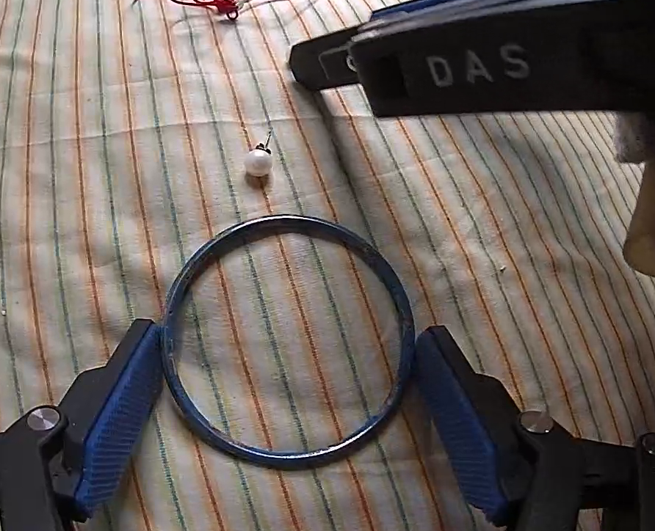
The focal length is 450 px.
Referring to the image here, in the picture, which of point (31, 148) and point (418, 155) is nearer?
point (31, 148)

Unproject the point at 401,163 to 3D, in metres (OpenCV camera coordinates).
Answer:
(0.026, -0.035, 0.153)

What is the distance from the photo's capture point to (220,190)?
13.3 centimetres

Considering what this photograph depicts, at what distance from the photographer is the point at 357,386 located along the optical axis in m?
0.12

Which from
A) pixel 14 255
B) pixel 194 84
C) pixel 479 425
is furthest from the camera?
pixel 194 84

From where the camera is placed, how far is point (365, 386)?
12.3 cm

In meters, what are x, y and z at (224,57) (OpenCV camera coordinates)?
(-0.038, -0.078, 0.154)

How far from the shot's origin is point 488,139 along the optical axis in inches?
6.61

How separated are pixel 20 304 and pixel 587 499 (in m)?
0.15

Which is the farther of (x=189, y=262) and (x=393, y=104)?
(x=189, y=262)

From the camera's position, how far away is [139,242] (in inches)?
4.81

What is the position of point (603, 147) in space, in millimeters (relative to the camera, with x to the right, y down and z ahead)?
(137, -53, 187)

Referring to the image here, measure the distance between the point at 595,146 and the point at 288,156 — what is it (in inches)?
5.96

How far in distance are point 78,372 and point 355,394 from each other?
75mm

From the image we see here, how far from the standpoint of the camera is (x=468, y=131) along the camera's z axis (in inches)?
6.57

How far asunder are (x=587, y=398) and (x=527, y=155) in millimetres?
98

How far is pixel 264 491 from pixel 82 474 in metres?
0.05

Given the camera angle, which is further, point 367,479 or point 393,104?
point 367,479

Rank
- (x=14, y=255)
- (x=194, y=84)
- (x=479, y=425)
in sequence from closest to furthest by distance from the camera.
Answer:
(x=479, y=425) < (x=14, y=255) < (x=194, y=84)

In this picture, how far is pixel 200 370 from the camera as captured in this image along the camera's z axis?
11.4 centimetres

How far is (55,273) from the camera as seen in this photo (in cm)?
11.2

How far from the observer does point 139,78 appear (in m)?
0.14

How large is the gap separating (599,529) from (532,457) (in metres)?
0.09
